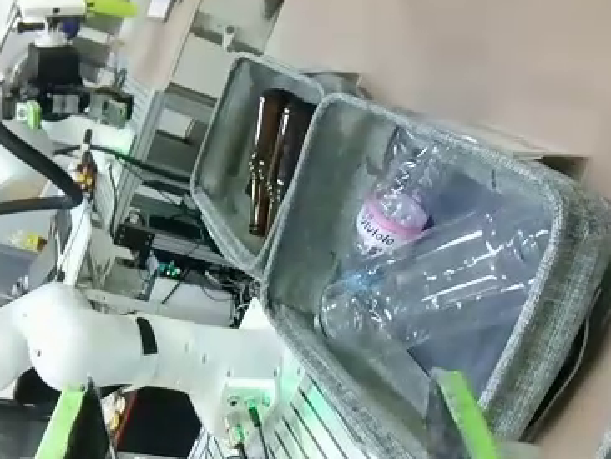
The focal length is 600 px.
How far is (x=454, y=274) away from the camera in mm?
487

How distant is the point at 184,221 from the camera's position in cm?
252.2

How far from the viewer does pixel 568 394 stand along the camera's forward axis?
1.246ft

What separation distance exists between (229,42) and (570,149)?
2.045 m

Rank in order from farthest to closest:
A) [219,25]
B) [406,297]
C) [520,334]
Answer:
[219,25]
[406,297]
[520,334]

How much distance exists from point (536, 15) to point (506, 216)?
7.28 inches

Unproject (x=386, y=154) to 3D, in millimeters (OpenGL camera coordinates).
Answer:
(74, 68, -547)

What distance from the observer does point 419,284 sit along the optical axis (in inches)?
20.16

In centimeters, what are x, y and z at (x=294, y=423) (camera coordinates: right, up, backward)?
(-1.3, -28.6, -86.9)

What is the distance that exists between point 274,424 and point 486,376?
53.2cm

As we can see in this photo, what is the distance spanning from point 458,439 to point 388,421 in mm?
342

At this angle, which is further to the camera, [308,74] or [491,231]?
[308,74]

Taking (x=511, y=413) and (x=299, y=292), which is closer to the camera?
(x=511, y=413)

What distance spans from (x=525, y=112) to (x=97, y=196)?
2236mm

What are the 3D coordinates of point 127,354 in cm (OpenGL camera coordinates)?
(-24.9, -17.8, -81.9)

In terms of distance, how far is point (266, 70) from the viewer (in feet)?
2.742

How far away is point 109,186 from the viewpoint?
2.322 metres

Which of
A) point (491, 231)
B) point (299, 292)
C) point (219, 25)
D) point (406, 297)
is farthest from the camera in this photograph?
point (219, 25)

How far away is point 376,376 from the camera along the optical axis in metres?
0.505

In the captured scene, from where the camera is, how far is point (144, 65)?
244.4 centimetres

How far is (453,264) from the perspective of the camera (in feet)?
1.609
